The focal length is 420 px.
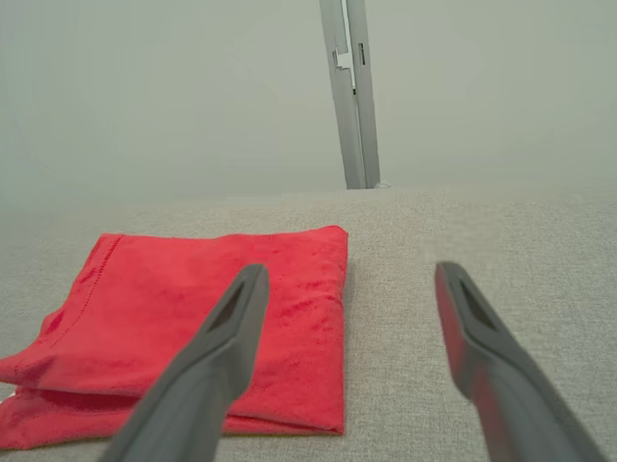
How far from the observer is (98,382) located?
0.253 m

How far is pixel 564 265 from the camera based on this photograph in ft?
1.023

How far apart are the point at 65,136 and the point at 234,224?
0.717 meters

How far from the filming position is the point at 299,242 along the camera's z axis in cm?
31.1

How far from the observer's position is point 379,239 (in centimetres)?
38.9

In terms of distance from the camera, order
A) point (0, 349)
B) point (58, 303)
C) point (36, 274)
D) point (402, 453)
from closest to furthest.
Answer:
point (402, 453), point (0, 349), point (58, 303), point (36, 274)

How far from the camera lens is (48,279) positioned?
0.438 meters

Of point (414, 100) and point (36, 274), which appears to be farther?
point (414, 100)

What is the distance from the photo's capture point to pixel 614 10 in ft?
2.016

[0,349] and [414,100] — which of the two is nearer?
[0,349]

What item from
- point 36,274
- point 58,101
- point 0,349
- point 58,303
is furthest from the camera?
point 58,101

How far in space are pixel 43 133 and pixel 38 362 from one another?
90.6cm

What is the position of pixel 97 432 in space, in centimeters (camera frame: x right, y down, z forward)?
(-12.5, 12.1, 25.5)

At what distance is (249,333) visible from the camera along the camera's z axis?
91mm

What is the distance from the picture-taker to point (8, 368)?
259 mm

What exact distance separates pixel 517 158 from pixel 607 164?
154 mm

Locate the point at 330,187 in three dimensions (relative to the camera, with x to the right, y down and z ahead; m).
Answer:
(0.047, -0.088, 0.869)

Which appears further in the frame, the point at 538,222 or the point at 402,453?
the point at 538,222

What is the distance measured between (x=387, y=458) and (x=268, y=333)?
0.097 meters

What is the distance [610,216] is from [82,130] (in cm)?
99.9

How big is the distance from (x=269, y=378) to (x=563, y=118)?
71.3cm

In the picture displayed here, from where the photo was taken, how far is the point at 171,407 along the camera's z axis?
0.069m

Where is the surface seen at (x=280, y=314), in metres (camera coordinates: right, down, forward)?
(-0.017, 0.053, 0.269)
